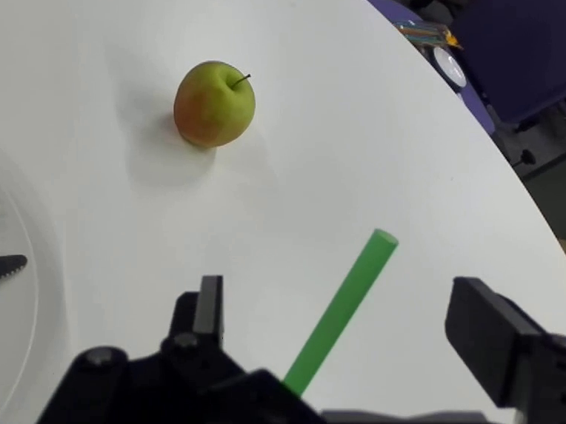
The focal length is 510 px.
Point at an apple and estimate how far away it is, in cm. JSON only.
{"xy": [215, 103], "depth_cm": 40.7}
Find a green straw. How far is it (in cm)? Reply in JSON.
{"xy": [380, 246], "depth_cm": 14.5}
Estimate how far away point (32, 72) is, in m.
0.392
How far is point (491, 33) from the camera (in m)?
1.543
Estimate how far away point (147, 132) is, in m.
0.431
